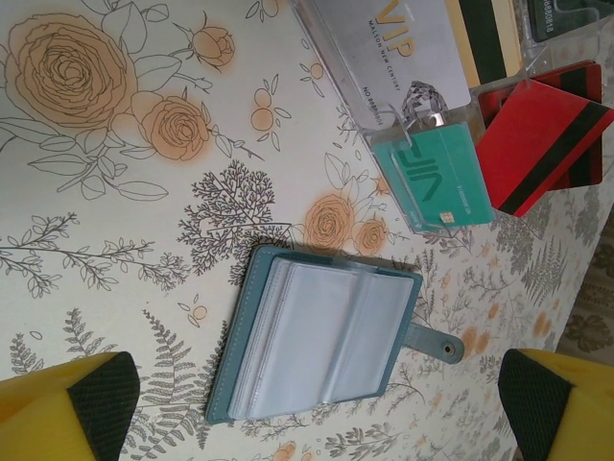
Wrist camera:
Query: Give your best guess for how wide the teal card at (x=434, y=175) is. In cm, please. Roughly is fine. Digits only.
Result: 6
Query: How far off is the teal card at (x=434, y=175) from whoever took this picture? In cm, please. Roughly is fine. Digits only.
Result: 23
